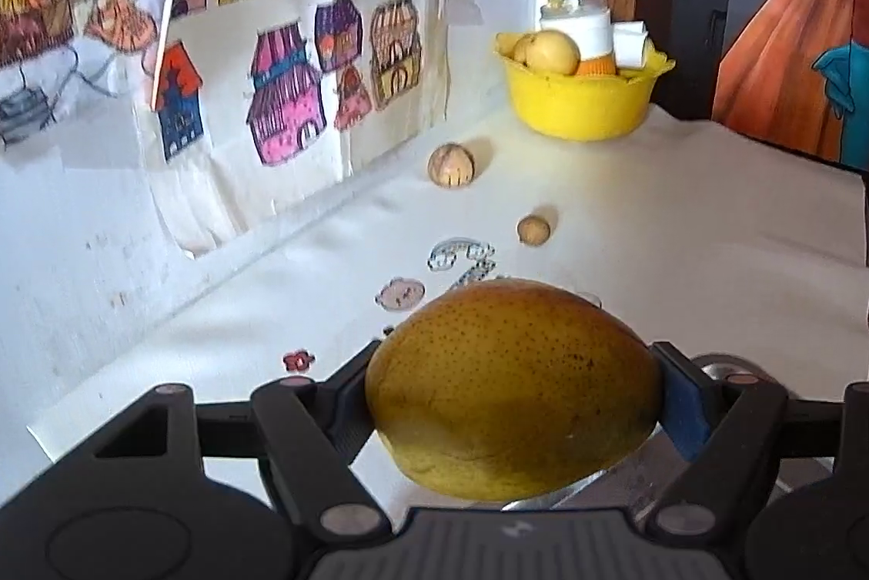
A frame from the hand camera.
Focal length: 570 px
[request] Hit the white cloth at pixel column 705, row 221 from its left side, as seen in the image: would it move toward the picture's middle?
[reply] no
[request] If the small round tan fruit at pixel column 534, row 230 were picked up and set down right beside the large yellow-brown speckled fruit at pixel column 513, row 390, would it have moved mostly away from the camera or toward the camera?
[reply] toward the camera
